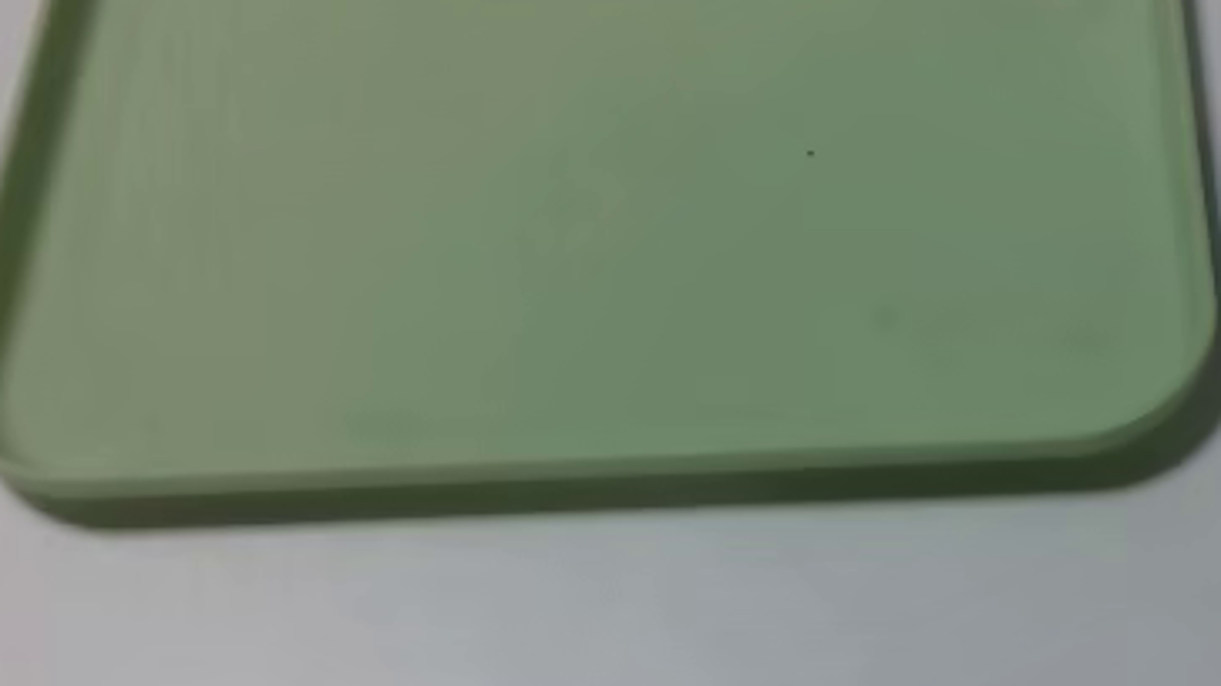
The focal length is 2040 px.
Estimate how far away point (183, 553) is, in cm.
39.6
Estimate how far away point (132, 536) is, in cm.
39.8
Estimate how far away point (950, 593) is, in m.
0.381
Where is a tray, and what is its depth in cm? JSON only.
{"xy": [610, 52], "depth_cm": 45.7}
